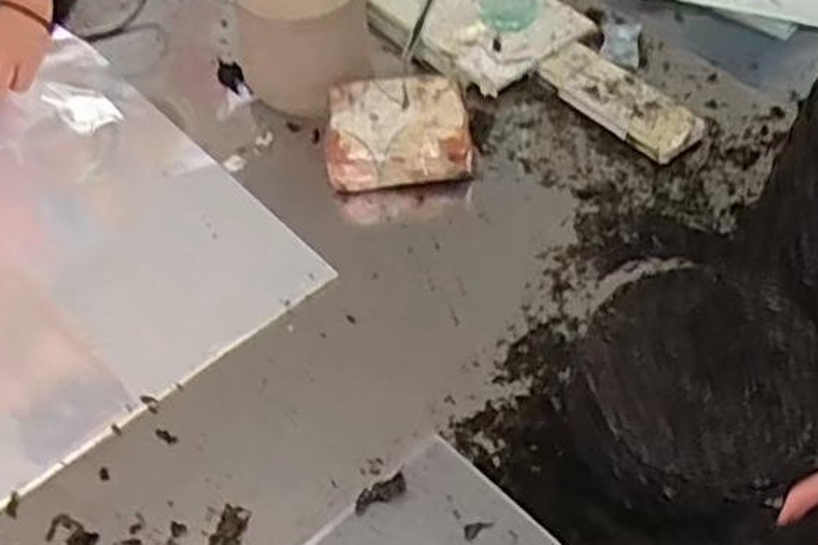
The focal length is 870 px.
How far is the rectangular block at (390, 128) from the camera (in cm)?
91.8
